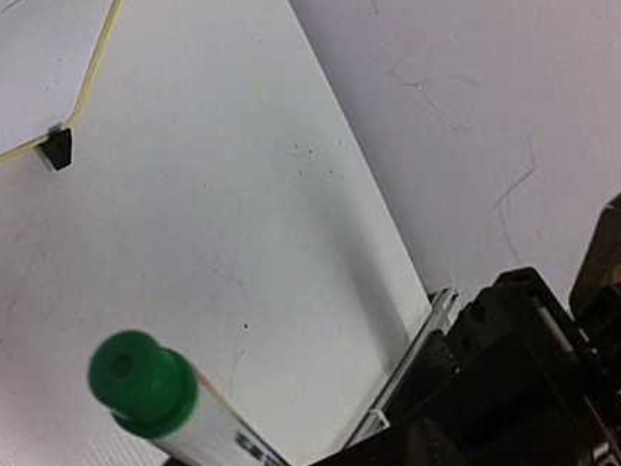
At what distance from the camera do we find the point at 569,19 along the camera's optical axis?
0.547 metres

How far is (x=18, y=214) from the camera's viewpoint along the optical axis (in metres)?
0.291

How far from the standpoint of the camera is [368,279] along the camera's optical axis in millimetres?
618

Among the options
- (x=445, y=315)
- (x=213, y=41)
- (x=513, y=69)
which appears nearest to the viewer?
(x=213, y=41)

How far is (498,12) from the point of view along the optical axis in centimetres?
58.9

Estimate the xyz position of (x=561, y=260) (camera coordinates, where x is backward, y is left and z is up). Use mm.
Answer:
(-654, -359, -45)

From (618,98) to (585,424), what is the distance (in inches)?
22.81

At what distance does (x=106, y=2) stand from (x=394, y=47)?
1.655 ft

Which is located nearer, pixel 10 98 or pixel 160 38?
pixel 10 98

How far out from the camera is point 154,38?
441 mm

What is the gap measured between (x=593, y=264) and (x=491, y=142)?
58.3cm

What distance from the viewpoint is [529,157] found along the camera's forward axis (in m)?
0.633

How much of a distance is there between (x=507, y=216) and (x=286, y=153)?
0.335 m

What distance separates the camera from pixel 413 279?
0.720 m

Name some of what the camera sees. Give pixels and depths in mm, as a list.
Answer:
- marker [217, 431]: 60 mm

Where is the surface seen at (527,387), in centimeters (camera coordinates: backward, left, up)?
(-13.5, -6.4, -4.7)

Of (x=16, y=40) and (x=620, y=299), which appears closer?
(x=620, y=299)

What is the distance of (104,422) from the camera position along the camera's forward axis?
297 mm
